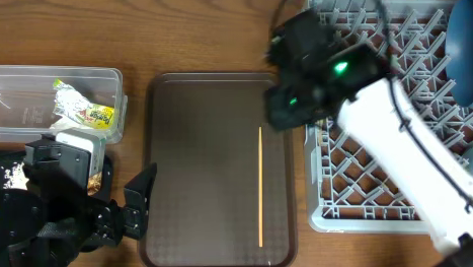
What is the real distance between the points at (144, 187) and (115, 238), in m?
0.062
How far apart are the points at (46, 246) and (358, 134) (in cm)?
34.1
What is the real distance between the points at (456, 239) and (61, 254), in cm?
36.7
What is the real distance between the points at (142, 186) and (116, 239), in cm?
6.3
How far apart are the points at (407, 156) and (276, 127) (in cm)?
24.4
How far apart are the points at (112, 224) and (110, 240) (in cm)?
3.0
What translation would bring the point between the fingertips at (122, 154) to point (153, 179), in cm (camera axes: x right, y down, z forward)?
4.1, 2.7, -2.2
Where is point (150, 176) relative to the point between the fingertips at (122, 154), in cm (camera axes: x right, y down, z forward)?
4.0, 2.2, -4.0
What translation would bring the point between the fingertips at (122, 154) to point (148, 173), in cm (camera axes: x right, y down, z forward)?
3.9, 1.8, -4.4
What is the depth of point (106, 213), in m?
0.467
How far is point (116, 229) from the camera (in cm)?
48.3
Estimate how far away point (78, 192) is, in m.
0.472
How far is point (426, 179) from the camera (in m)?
0.448
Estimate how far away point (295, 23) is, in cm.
57.4
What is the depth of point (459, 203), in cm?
43.2
